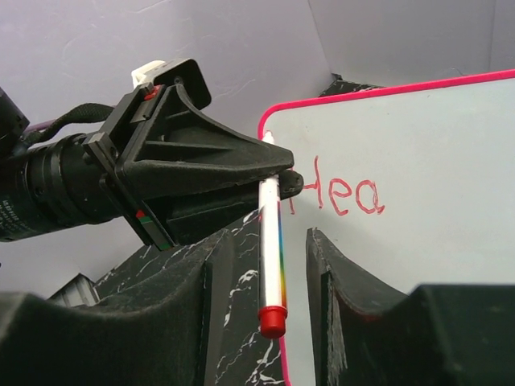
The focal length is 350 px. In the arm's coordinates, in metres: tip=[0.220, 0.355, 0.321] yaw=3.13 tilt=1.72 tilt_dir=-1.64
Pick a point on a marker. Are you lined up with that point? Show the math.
Marker: pixel (272, 314)
Spot straight below the gripper: (267, 237)
Gap right in the picture ≈ 0.004 m
Gap up in the picture ≈ -0.038 m
Picture right, in the arm's axes = (cos(yaw), sin(yaw)) = (cos(3.13), sin(3.13)) = (-1.000, 0.012)
Picture up, in the arm's axes = (-sin(yaw), cos(yaw)) = (-0.012, -1.000)
Move = gap right * picture right + gap up * picture up = 0.004 * (-1.000, 0.012) + (-0.038) * (-0.012, -1.000) = (-0.004, 0.038) m
Target = tip + move = (0.220, 0.355) + (-0.004, 0.038) = (0.216, 0.393) m
Length of the move = sqrt((-0.004)^2 + 0.038^2) = 0.038 m
Lined up (within 0.02 m)? 0.038 >= 0.02, so no
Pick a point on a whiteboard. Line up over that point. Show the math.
Whiteboard: pixel (485, 154)
Spot straight below the gripper: (267, 237)
Gap right in the picture ≈ 0.131 m
Gap up in the picture ≈ 0.104 m
Picture right, in the arm's axes = (cos(yaw), sin(yaw)) = (cos(3.13), sin(3.13)) = (-1.000, 0.012)
Picture up, in the arm's axes = (-sin(yaw), cos(yaw)) = (-0.012, -1.000)
Move = gap right * picture right + gap up * picture up = 0.131 * (-1.000, 0.012) + 0.104 * (-0.012, -1.000) = (-0.132, -0.102) m
Target = tip + move = (0.220, 0.355) + (-0.132, -0.102) = (0.088, 0.253) m
Length of the move = sqrt((-0.132)^2 + (-0.102)^2) = 0.167 m
Already lined up (within 0.02 m)? 0.167 >= 0.02, so no
